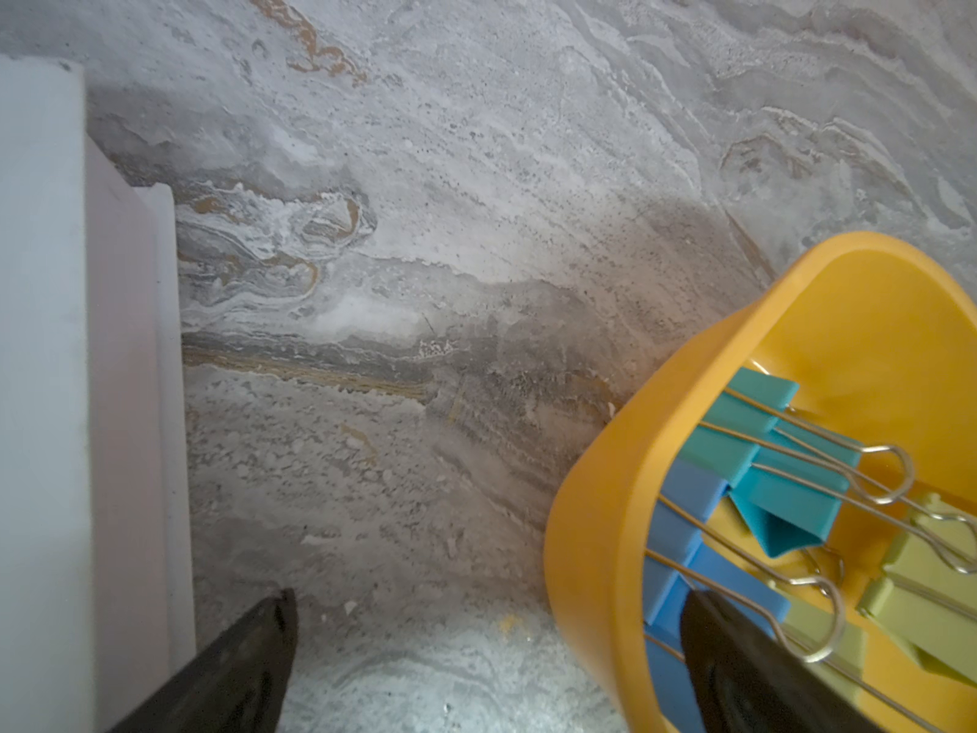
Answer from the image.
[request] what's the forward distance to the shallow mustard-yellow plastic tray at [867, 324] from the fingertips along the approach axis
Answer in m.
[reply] 0.063m
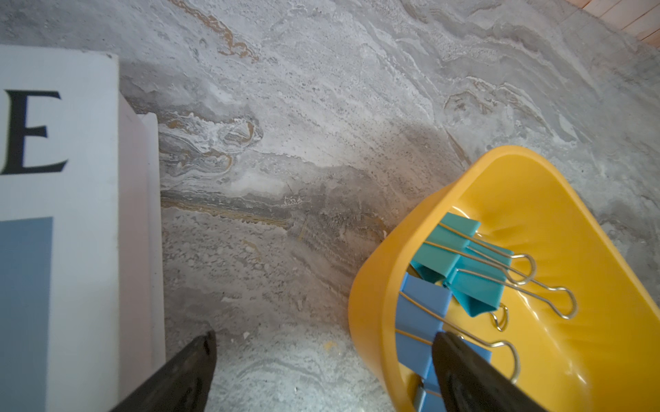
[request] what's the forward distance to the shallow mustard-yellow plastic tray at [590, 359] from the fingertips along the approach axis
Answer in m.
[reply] 0.046m
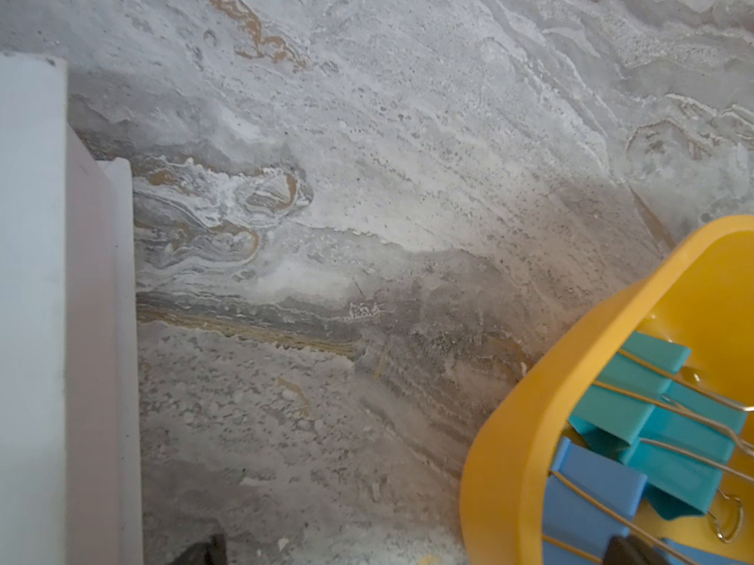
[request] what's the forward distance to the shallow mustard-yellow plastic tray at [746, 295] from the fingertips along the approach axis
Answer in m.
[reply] 0.073m
